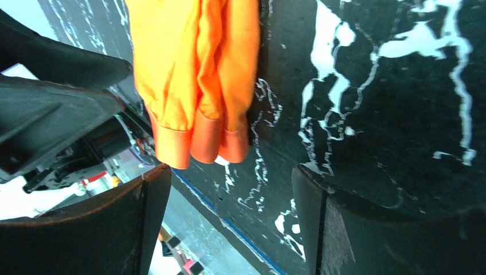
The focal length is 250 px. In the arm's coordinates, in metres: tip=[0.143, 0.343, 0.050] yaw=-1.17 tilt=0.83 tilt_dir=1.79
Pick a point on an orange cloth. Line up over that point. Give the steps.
Orange cloth: pixel (196, 35)
Going straight down, the gripper lands at: (268, 142)
Error right in the picture ≈ -0.031 m
Error up in the picture ≈ 0.068 m
Picture right, in the arm's axes = (cos(yaw), sin(yaw)) = (cos(-1.17), sin(-1.17)) = (0.390, -0.921)
Picture up, in the arm's axes = (-sin(yaw), cos(yaw)) = (0.921, 0.390)
Move = error right · picture right + error up · picture up = -0.031 · (0.390, -0.921) + 0.068 · (0.921, 0.390) = (0.051, 0.055) m
New position = tip + move = (0.143, 0.343) + (0.051, 0.055) = (0.194, 0.398) m
Length of the move = √(0.051² + 0.055²) = 0.075 m
Lined up before moving (within 0.02 m)? 0.075 ≥ 0.02, so no
